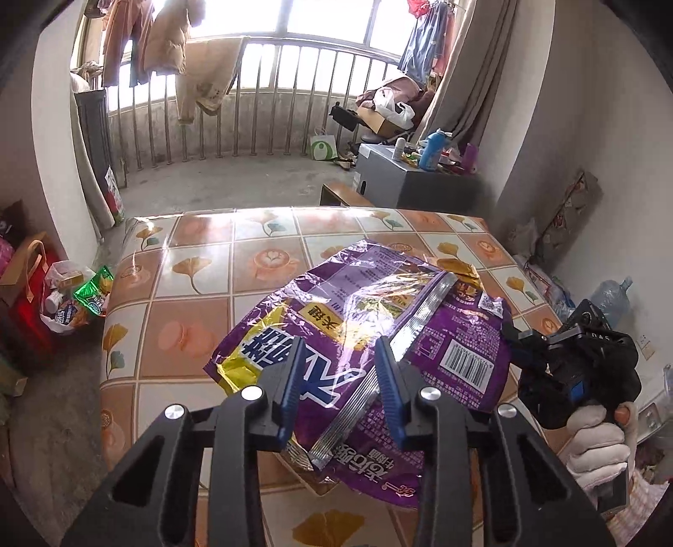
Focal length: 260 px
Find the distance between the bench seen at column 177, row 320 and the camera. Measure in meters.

0.230 m

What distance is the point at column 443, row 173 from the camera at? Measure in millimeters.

1014 mm

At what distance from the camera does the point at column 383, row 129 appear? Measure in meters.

1.348 m

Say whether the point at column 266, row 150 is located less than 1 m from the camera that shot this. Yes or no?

No

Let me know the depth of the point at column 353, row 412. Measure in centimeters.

10.3 cm

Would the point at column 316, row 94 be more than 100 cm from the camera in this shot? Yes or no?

Yes

